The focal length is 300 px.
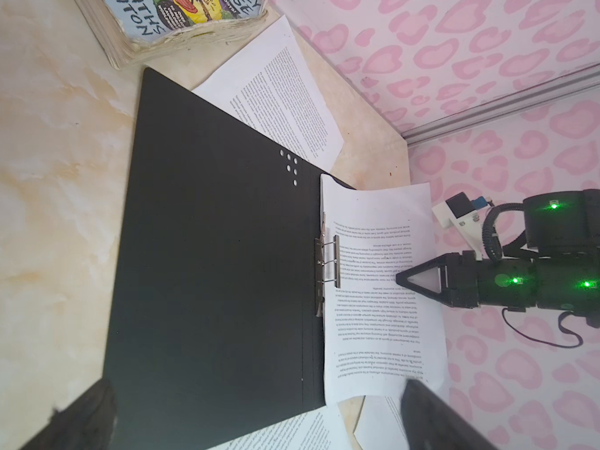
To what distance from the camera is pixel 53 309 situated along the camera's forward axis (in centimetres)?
17.4

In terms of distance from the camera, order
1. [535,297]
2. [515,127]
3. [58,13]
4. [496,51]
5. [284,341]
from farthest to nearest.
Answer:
[515,127] > [496,51] > [535,297] > [284,341] > [58,13]

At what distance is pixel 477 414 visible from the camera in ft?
2.343

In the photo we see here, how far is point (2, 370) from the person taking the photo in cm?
15.1

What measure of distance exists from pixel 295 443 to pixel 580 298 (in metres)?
0.346

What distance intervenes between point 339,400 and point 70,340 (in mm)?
347

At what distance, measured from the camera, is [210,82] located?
31.2cm

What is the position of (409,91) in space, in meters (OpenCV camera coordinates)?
(0.232, -0.273, 0.698)

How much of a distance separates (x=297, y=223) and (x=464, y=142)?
1.988ft

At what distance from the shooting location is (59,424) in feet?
0.212

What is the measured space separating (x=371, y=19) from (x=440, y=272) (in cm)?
38.9

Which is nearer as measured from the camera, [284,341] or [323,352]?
[284,341]

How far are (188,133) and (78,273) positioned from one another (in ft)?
0.500

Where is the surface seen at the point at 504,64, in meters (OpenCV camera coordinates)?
(0.388, -0.290, 0.646)

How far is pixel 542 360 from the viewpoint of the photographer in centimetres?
67.3

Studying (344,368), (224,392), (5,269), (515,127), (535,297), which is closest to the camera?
(5,269)

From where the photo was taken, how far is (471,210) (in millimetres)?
444

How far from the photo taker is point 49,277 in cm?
17.5

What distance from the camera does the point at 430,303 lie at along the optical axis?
471mm

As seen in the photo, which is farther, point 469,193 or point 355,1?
point 469,193

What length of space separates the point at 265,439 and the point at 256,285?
0.148m

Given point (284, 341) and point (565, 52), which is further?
point (565, 52)

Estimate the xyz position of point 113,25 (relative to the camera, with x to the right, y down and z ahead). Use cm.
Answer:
(-14.0, -14.0, 20.5)
